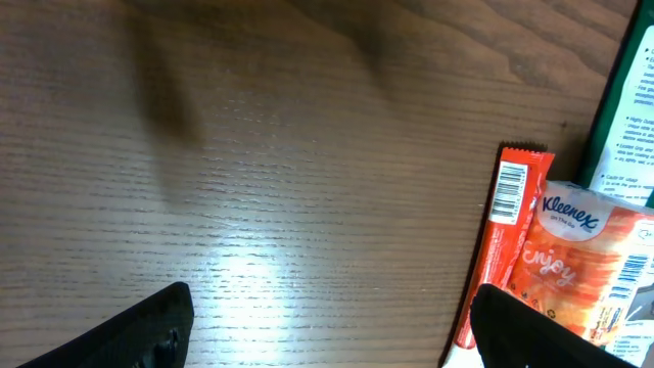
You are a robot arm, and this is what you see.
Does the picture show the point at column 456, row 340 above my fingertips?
No.
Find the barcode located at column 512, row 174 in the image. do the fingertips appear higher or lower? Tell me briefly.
In the image, the fingertips appear lower than the barcode located at column 512, row 174.
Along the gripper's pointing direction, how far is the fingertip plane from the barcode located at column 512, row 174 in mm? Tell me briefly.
Approx. 92 millimeters.
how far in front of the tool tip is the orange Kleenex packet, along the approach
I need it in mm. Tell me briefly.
Still 62 millimeters.
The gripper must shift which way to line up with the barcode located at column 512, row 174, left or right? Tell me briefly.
Going by the photo, right.
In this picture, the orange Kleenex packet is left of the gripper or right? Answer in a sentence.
That's right.
